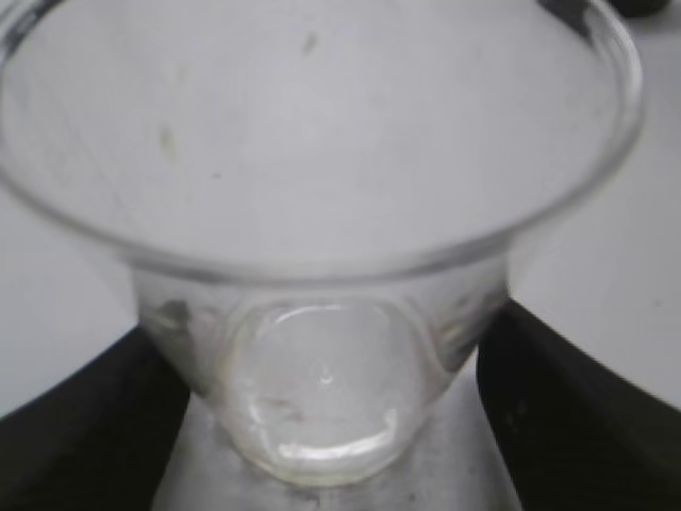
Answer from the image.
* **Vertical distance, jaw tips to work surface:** 15 mm
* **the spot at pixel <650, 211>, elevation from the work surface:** 0 mm
